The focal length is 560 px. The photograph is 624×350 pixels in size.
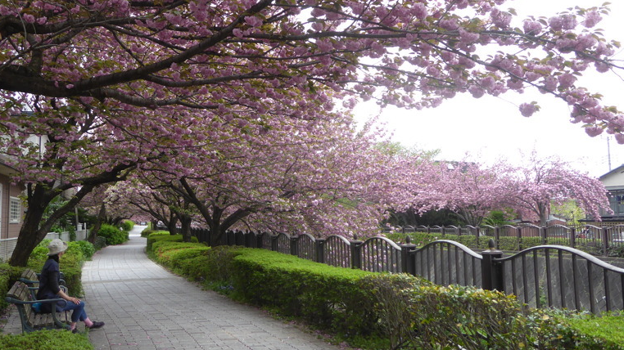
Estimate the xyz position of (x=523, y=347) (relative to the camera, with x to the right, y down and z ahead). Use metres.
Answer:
(1.76, 1.44, 4.70)

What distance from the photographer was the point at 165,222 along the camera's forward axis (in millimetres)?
36051

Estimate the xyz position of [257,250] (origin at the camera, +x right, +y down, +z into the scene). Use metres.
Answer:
(-1.37, 1.89, 13.87)

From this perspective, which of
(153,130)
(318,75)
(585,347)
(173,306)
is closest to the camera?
(585,347)

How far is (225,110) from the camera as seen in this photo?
7.69 meters

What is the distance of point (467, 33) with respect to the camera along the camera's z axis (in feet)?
16.3

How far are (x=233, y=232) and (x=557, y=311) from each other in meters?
17.0

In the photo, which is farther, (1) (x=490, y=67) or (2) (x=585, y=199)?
(2) (x=585, y=199)

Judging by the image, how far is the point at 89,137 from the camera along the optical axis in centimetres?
1199

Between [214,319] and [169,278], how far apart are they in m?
8.56

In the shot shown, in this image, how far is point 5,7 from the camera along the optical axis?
5.79 meters

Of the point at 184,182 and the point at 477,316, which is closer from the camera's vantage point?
the point at 477,316

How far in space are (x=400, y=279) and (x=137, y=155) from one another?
583 cm

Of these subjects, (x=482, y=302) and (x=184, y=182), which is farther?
(x=184, y=182)

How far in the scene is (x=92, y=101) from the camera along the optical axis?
8.42m

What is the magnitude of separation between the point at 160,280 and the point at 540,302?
13.4 metres

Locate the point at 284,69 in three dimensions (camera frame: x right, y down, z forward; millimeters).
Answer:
(-318, -1211, 6365)

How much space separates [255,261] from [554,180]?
98.7 feet

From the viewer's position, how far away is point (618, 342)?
12.4 ft

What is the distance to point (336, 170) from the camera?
52.9 feet

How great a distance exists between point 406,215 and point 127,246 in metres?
22.2

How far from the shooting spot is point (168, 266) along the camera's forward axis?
841 inches

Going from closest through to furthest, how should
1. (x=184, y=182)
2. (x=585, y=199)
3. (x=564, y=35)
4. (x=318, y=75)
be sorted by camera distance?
1. (x=564, y=35)
2. (x=318, y=75)
3. (x=184, y=182)
4. (x=585, y=199)
